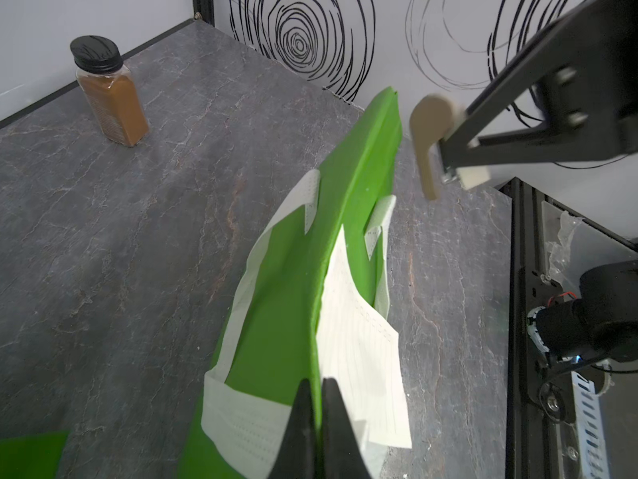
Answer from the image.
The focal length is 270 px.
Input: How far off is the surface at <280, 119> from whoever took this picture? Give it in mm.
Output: 462 mm
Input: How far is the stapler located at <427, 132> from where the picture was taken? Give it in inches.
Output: 7.0 in
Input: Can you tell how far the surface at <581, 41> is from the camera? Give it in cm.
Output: 12.2 cm
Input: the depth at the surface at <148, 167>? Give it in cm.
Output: 35.3 cm
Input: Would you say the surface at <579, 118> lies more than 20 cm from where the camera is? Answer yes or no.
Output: no
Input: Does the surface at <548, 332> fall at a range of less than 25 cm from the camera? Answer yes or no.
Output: no
